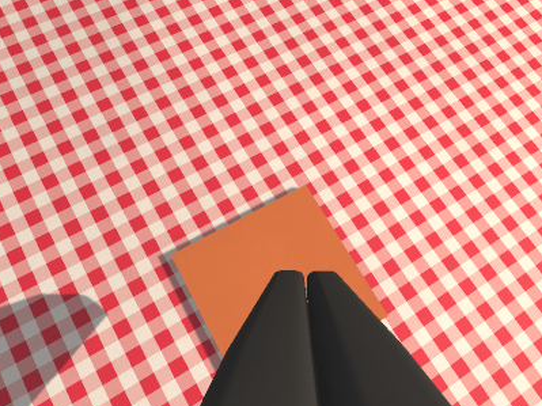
Prompt: How far into the scene is the tile at (258, 251), counting from the camera?
Response: 14.5 cm

Prompt: depth from camera for the spot at (31, 178)
Response: 15.1 cm

Prompt: Depth of the spot at (284, 253) from the viewer?
Response: 14.5 cm

Prompt: Say the depth of the spot at (55, 318).
Response: 13.8 cm

Prompt: At what distance from the camera does the spot at (503, 312) appear?
Response: 14.7 cm

Prompt: Depth reading at the spot at (173, 355)?
Response: 13.7 cm

